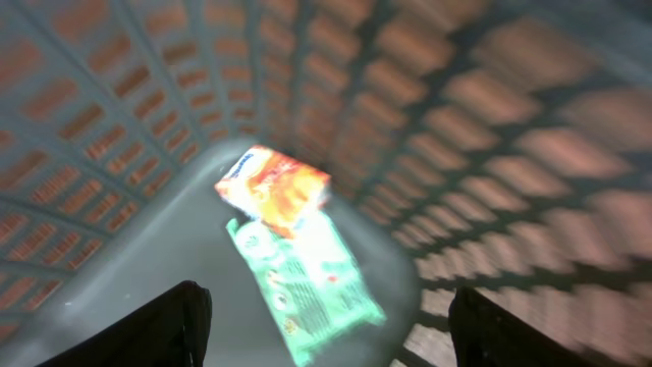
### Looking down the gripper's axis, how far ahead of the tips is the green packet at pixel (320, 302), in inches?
4.6 in.

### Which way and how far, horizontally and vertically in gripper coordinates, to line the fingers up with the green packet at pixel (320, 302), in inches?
Left: 0.2 in, down: 4.7 in.

